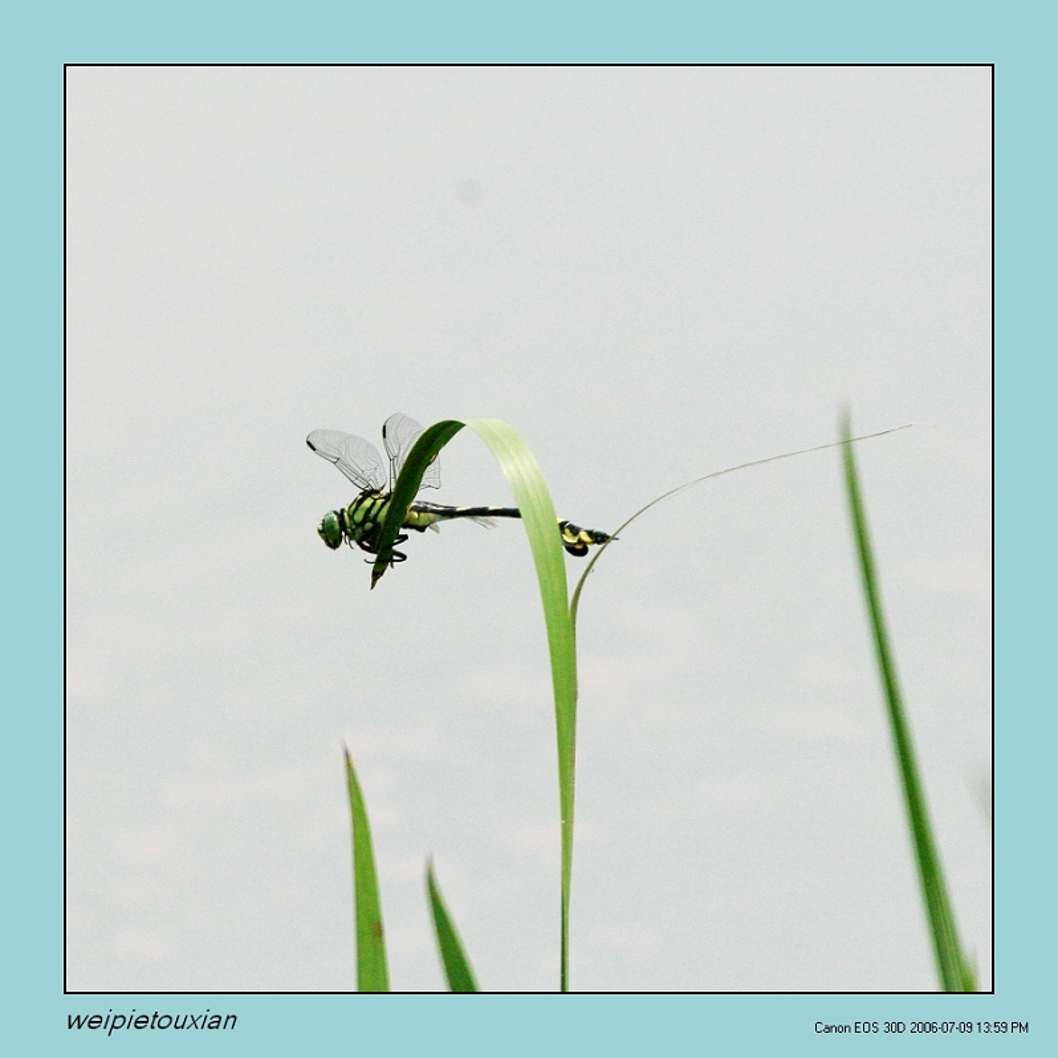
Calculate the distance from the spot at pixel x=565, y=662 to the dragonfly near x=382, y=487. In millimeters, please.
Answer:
128 mm.
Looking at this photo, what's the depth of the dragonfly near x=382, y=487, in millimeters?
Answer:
393 mm.
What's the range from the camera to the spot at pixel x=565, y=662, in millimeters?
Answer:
278 mm.
